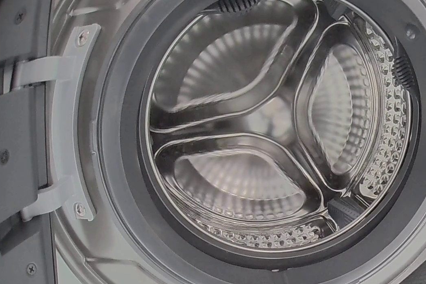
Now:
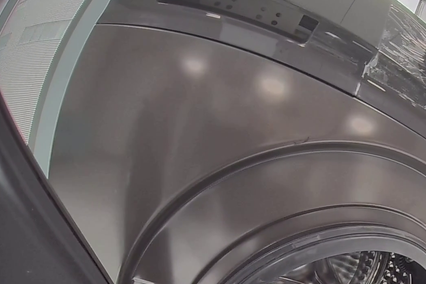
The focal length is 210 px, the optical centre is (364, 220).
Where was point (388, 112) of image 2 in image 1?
out of view
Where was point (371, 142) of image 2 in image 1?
out of view
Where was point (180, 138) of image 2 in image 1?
out of view
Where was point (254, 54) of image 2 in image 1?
out of view
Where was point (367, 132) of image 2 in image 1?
out of view
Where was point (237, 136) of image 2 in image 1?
out of view
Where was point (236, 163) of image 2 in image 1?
out of view
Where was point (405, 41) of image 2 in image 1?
out of view
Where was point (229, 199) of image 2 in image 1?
out of view
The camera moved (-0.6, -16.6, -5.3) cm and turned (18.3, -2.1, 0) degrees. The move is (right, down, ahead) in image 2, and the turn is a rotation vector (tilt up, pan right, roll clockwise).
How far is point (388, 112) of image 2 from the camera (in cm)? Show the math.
Same point in image 1: out of view, so can't triangulate
Depth by eye ≈ 16.5 cm
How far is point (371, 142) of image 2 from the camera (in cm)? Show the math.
Same point in image 1: out of view, so can't triangulate
Depth by eye ≈ 17.0 cm
